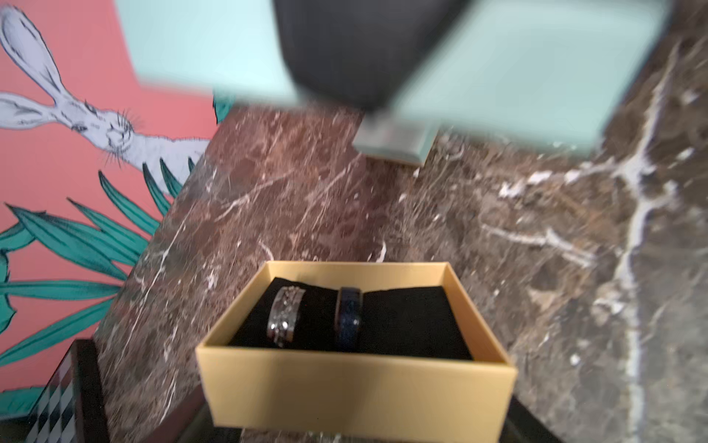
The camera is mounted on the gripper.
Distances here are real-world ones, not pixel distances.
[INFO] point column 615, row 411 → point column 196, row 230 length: 509 millimetres
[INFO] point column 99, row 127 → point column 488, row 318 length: 620 millimetres
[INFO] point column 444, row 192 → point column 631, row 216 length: 121 millimetres
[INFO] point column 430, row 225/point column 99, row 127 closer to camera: point column 430, row 225
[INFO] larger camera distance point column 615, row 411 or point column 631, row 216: point column 631, row 216
